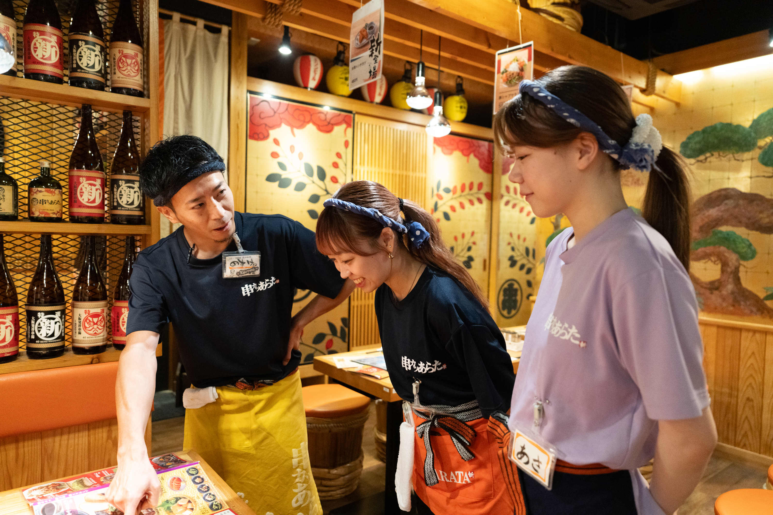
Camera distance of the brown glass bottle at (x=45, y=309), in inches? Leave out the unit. 69.8
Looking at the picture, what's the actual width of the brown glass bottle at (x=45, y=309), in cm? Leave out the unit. 11.8
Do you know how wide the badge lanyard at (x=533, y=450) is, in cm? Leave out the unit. 8.5
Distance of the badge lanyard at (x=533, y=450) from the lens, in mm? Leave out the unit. 1098
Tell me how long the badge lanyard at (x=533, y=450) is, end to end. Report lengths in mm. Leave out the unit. 149
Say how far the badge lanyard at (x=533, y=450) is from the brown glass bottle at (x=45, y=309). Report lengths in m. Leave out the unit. 1.436
